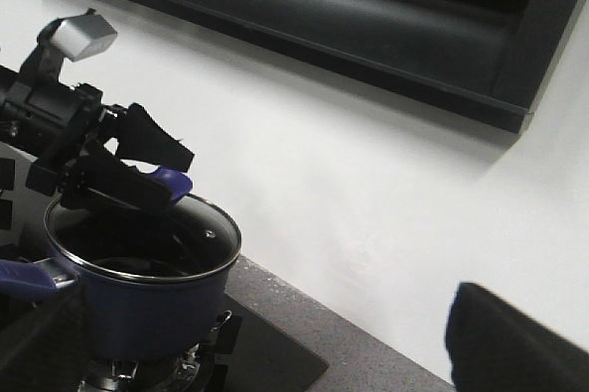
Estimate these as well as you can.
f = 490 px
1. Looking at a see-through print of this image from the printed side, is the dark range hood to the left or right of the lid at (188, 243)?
right
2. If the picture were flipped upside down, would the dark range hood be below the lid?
yes
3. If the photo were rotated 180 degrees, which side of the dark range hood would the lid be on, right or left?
right
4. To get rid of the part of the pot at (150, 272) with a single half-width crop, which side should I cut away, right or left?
left
